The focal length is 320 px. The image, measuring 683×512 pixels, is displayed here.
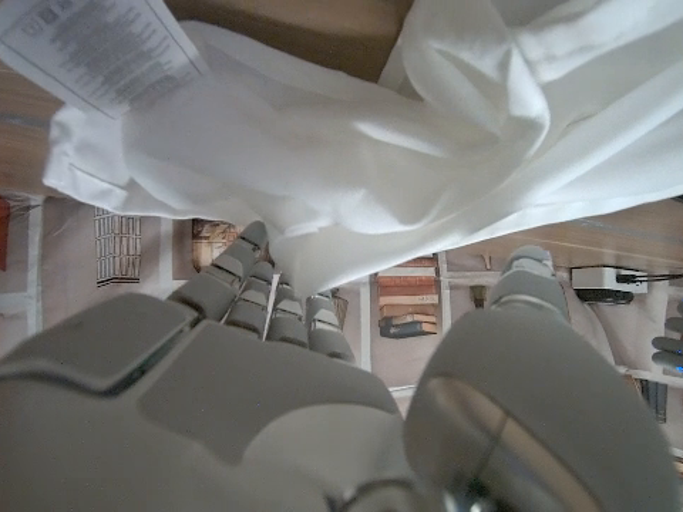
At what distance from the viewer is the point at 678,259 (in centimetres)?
57.8

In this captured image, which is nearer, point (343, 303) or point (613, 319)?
point (343, 303)

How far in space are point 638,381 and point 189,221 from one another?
1.03 metres

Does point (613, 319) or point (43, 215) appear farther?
point (613, 319)

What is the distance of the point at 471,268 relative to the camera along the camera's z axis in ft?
2.17

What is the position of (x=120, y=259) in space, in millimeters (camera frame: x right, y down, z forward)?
(-346, 6, 485)

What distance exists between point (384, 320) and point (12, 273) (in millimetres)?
585

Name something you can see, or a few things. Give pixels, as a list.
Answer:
- cloth (443, 130)
- printed tag (88, 50)

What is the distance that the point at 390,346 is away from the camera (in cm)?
59.3

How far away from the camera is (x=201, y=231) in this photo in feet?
1.70

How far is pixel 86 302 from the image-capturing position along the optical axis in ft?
1.53

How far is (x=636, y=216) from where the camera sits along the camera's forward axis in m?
0.36

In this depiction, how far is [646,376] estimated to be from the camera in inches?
29.90

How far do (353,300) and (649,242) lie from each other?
1.495 feet

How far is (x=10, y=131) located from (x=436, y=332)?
627mm

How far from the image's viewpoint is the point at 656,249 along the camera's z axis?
0.51 metres

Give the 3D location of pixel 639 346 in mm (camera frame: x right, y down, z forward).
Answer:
(719, 203, 775)
